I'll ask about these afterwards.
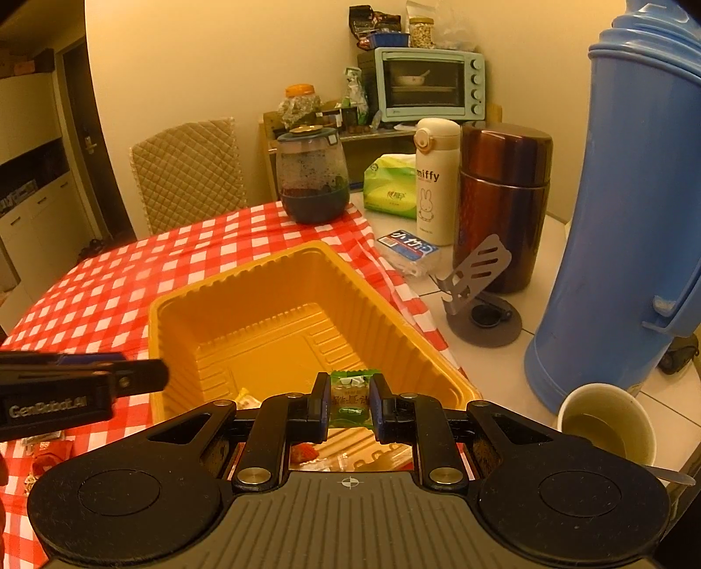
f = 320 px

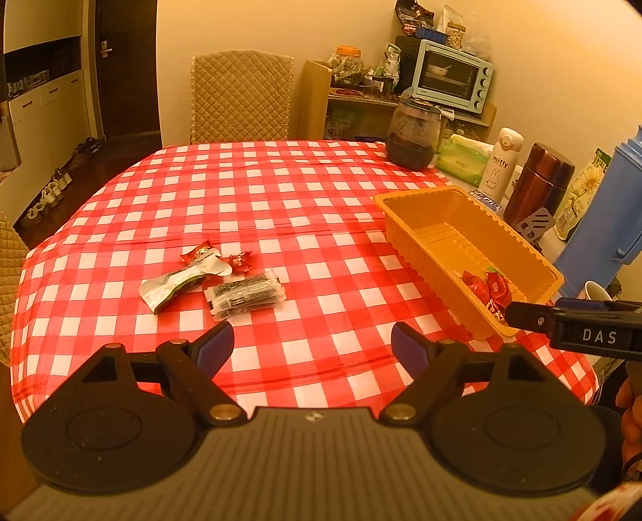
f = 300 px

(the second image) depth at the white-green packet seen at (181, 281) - 12.5 inches
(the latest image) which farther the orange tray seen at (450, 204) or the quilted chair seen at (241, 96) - the quilted chair
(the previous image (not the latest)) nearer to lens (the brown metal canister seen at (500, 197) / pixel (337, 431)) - pixel (337, 431)
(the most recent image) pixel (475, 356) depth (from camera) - 3.3 inches
